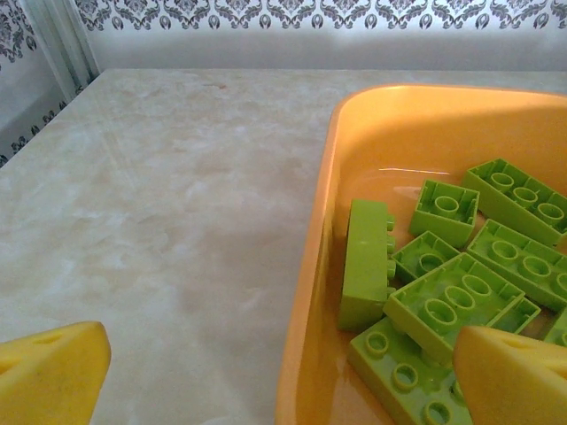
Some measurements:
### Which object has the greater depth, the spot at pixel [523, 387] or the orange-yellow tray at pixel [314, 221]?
the orange-yellow tray at pixel [314, 221]

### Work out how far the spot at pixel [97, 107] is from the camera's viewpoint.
36.2 centimetres

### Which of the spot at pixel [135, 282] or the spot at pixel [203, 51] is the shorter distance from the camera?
the spot at pixel [135, 282]

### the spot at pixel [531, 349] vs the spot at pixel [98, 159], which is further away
the spot at pixel [98, 159]

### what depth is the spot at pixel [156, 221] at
23.7 centimetres

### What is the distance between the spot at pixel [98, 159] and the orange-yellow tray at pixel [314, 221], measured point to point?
23.2 centimetres

